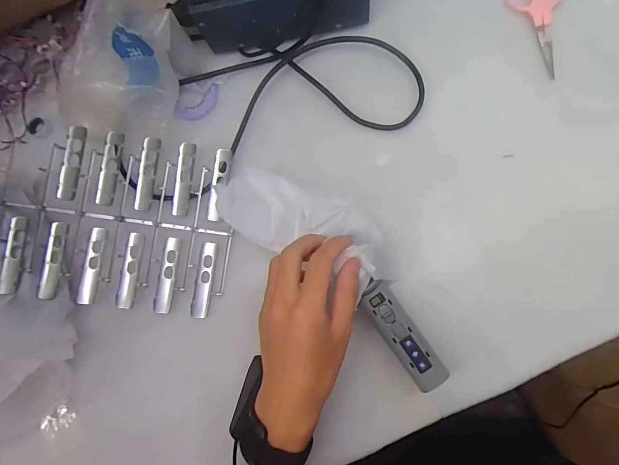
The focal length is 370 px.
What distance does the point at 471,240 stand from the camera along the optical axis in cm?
35.2

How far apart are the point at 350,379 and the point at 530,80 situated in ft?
1.147

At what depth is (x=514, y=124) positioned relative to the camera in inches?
14.35

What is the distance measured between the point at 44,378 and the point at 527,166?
19.79 inches

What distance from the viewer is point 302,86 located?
0.400m

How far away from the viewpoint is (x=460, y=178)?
0.367 meters

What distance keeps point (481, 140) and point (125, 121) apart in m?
0.369

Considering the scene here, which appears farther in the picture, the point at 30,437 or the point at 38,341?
the point at 30,437

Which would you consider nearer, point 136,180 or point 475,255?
point 475,255

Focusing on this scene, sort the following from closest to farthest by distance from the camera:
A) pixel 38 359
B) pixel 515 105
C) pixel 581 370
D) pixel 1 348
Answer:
pixel 1 348 → pixel 38 359 → pixel 515 105 → pixel 581 370

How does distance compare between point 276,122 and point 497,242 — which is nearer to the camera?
point 497,242

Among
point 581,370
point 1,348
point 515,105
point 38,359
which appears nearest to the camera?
point 1,348

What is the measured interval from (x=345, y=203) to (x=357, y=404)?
195mm

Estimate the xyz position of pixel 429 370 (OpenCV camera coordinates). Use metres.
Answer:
(0.102, 0.118, 0.310)

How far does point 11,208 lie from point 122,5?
0.239m

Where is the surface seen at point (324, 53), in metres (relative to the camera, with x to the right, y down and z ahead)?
(0.017, -0.196, 0.401)

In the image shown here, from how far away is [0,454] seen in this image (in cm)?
36.3

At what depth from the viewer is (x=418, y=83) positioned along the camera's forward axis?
379 millimetres

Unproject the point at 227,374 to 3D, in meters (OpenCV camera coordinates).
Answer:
(-0.091, 0.159, 0.409)

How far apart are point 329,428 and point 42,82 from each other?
0.512 m

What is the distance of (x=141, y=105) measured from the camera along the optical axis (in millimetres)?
374

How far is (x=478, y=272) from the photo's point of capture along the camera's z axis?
0.345m

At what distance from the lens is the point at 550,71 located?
1.191 ft
